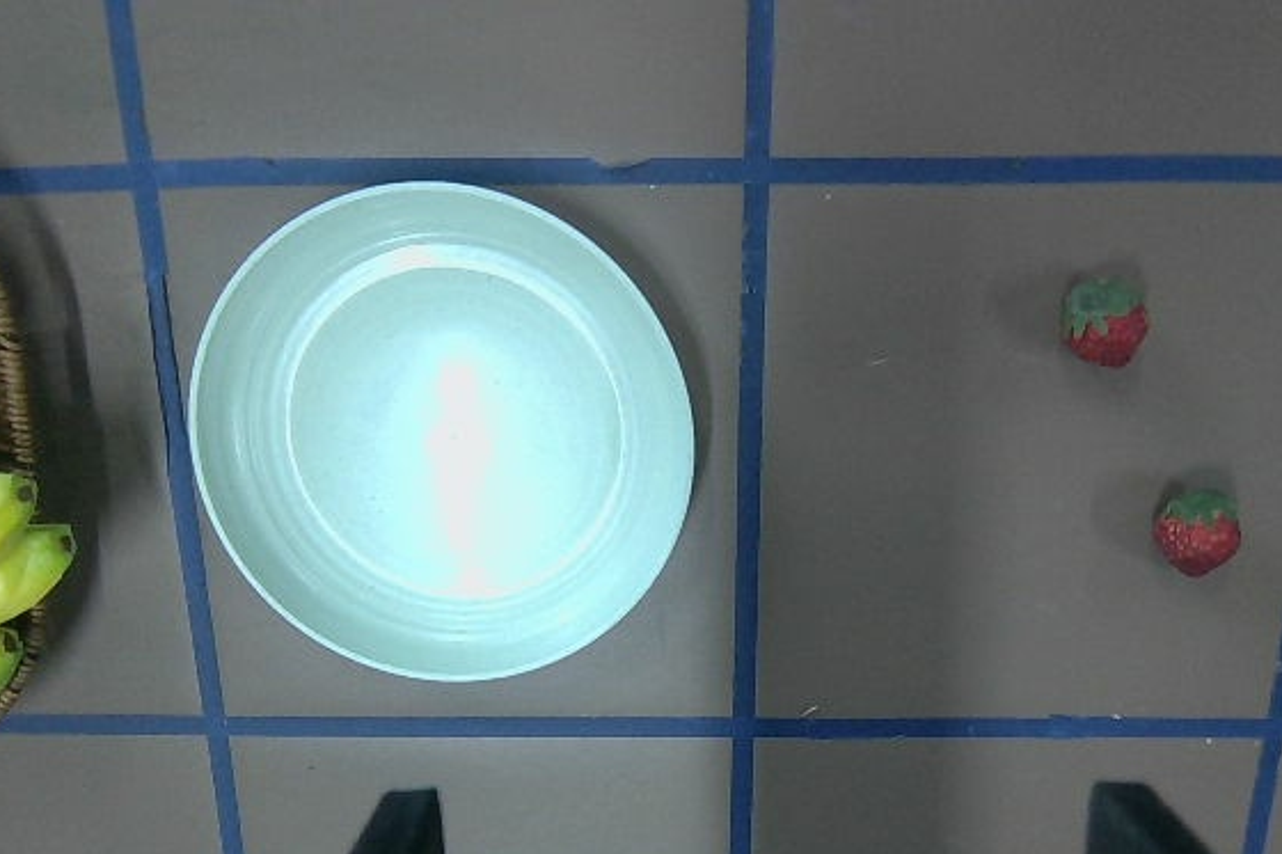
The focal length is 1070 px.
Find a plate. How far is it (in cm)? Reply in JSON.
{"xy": [442, 424], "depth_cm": 43.6}
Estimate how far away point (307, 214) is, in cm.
39.4
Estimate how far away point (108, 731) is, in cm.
48.6
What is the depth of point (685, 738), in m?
0.485
